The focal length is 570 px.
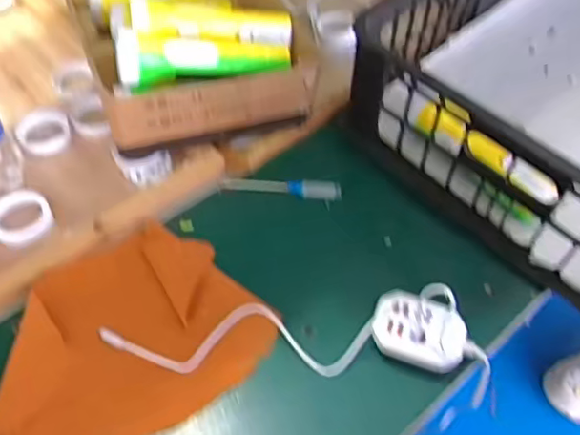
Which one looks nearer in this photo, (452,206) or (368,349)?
(368,349)

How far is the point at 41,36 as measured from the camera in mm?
744

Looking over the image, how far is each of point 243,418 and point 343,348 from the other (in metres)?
0.099

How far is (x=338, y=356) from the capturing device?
0.479 meters

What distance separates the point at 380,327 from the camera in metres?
0.479

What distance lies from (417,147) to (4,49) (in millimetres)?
533

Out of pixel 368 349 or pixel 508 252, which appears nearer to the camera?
pixel 368 349

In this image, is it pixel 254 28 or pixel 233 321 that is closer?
pixel 233 321

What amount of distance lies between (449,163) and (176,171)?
0.904 feet

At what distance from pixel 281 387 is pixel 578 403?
3.571 ft

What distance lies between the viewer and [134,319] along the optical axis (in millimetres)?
493

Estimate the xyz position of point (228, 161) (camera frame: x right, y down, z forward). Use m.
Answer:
(-0.064, -0.059, 0.605)

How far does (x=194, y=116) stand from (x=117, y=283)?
174 millimetres

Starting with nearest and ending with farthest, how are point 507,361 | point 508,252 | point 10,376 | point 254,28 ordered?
point 10,376, point 508,252, point 254,28, point 507,361

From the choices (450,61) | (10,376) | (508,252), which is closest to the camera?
(10,376)

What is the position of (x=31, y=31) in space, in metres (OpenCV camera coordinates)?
(-0.333, -0.240, 0.750)

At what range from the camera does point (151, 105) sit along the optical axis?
0.532m

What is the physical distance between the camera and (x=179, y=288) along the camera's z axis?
0.511 m

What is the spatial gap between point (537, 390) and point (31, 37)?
1.225 meters

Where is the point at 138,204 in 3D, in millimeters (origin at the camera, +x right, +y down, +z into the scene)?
(-151, -13, 578)

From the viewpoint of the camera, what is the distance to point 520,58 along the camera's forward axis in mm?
743

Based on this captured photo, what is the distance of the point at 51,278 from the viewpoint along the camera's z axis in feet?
1.645

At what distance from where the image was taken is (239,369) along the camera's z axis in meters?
0.474
